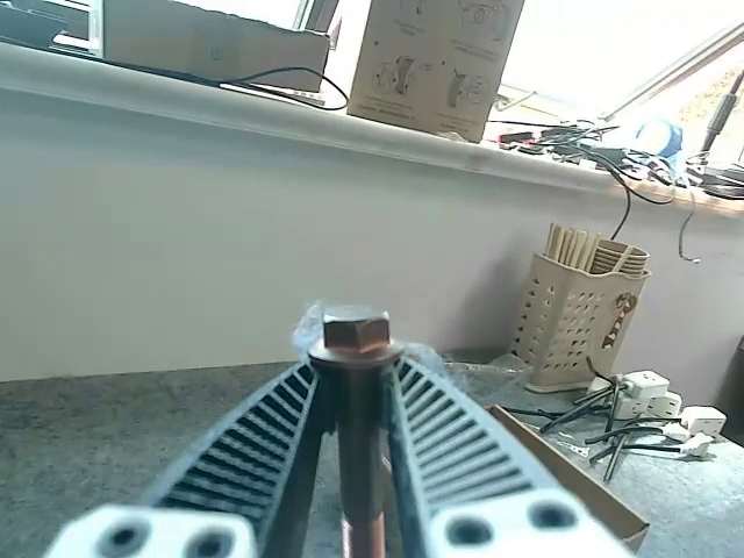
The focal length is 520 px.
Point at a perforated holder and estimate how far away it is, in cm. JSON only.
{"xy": [578, 308], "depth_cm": 62.8}
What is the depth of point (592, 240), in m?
0.644
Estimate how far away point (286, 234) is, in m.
0.530
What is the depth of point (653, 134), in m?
0.910
